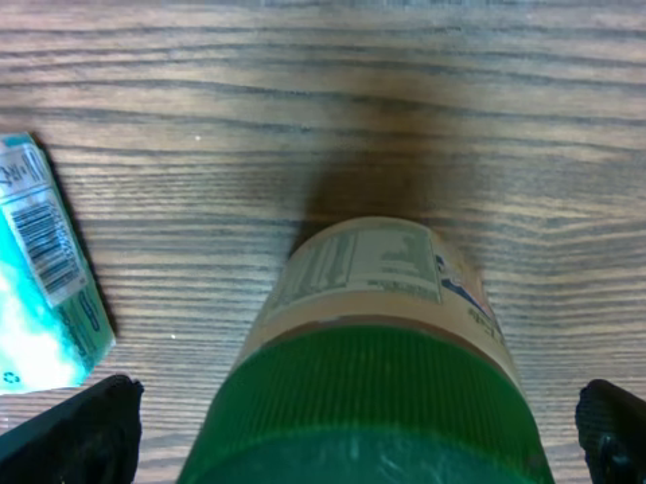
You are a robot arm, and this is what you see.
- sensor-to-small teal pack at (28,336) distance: 125 mm.
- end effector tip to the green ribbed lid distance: 36 mm.
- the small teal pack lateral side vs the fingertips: Left.
